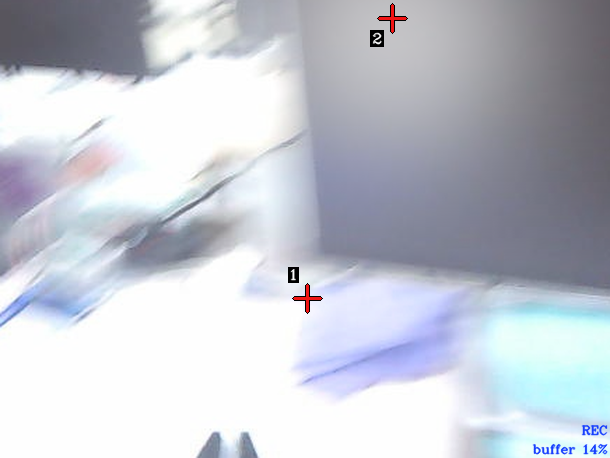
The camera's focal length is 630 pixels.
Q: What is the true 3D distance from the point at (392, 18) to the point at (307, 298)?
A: Around 0.374 m, point to point.
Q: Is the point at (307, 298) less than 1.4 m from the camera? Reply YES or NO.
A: YES.
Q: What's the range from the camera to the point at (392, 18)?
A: 0.333 m.
